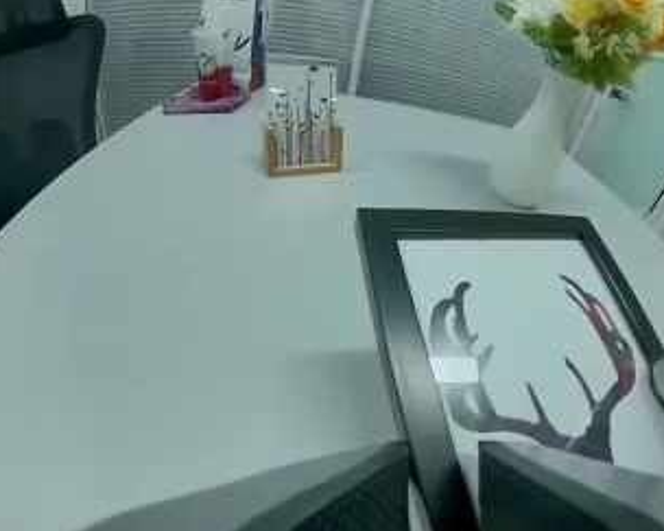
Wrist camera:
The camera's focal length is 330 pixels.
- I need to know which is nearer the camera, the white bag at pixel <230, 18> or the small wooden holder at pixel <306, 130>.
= small wooden holder
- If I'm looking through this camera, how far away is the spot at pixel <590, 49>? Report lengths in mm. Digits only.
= 224
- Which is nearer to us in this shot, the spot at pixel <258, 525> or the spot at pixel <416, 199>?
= spot at pixel <258, 525>
